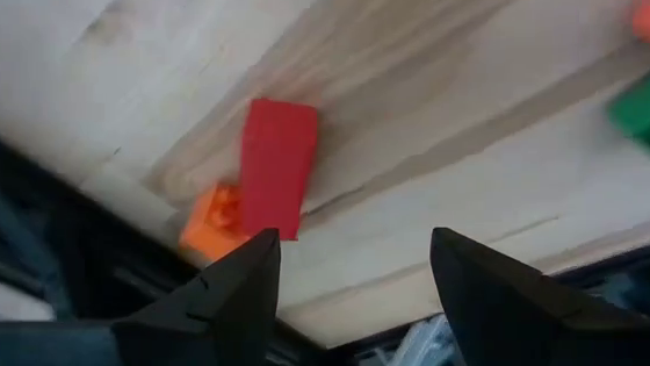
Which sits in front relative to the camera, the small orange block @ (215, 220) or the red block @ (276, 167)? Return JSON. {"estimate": "red block"}
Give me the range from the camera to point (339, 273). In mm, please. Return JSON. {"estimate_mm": 276}
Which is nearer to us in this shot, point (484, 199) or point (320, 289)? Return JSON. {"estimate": "point (484, 199)"}
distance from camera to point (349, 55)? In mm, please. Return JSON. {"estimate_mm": 162}
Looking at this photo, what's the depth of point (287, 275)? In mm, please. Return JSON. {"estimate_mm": 280}
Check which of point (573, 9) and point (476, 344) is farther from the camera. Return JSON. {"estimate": "point (573, 9)"}
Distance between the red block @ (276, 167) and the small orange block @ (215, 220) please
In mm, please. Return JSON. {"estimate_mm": 49}
